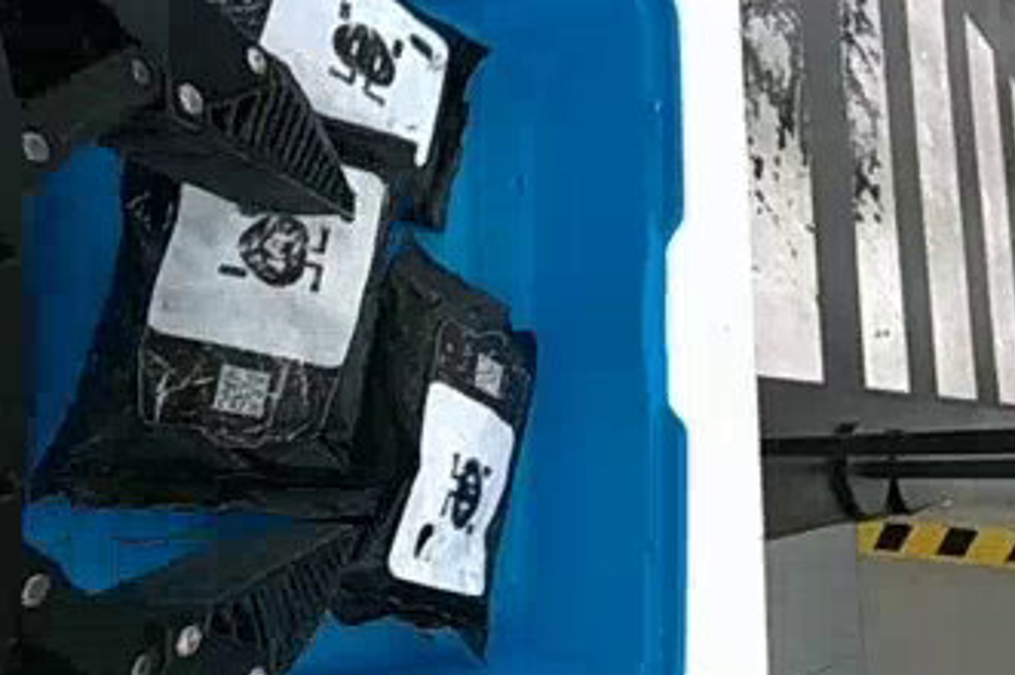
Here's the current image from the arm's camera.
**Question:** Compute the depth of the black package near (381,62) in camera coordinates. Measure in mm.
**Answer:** 223

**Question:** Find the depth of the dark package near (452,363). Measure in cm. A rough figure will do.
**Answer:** 24

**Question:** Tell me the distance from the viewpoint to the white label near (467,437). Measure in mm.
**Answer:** 242

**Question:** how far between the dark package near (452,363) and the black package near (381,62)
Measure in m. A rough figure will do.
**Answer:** 0.10

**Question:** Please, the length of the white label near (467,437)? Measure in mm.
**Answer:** 66

